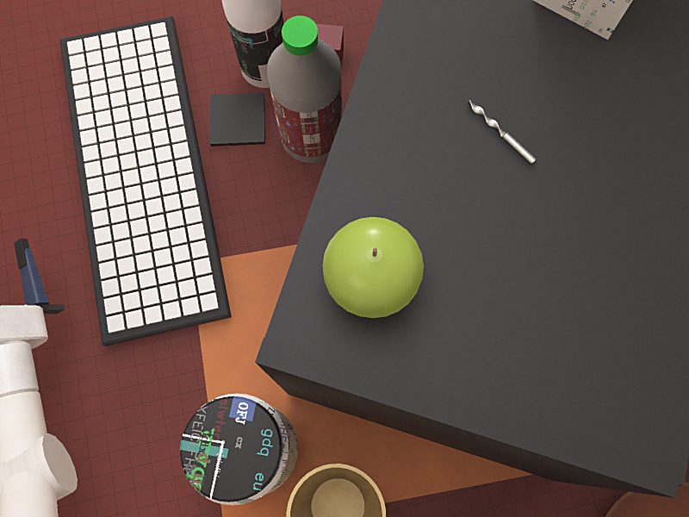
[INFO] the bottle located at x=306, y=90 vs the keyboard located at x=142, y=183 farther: The keyboard
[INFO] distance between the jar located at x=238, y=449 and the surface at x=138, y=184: 32.8 cm
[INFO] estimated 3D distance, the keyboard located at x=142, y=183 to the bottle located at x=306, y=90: 22.7 cm
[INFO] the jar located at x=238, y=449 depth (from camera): 54.1 cm
